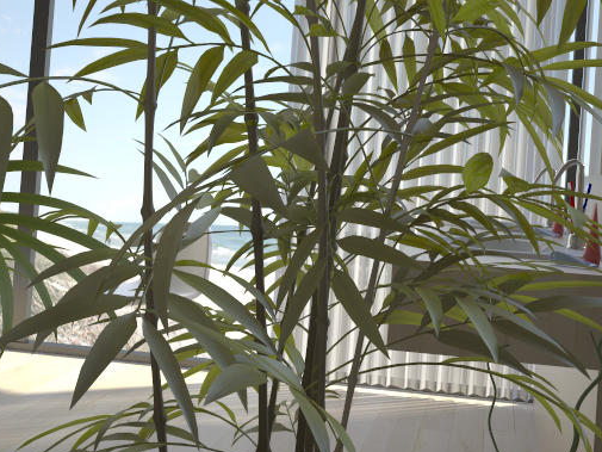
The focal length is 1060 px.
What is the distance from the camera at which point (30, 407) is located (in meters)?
3.91

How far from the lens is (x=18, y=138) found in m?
1.04

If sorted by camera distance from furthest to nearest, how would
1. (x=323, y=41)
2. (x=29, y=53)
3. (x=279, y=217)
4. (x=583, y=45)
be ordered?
(x=29, y=53)
(x=323, y=41)
(x=279, y=217)
(x=583, y=45)

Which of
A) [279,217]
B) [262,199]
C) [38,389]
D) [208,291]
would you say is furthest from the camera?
[38,389]

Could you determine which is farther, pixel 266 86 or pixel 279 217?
pixel 266 86

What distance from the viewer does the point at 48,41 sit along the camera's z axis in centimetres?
492

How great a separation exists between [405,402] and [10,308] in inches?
143

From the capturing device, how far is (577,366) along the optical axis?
85cm

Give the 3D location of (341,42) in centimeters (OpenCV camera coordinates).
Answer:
(18, -80, 455)

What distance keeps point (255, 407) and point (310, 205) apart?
3178 millimetres

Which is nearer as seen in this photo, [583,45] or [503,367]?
[583,45]

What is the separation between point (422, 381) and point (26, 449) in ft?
5.91

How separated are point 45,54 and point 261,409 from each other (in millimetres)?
4202

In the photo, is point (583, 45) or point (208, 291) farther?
point (583, 45)

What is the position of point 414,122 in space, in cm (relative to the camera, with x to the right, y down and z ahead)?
(9, -8, 81)

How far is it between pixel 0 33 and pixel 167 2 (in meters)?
14.3

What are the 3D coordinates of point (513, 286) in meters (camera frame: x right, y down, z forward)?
(0.19, 0.05, 0.93)

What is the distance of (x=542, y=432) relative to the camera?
3.58m

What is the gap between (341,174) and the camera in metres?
0.97

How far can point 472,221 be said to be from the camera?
13.0ft

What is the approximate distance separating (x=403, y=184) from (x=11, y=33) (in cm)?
1109

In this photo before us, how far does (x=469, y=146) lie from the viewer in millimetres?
4457

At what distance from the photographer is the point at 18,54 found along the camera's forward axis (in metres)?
14.5
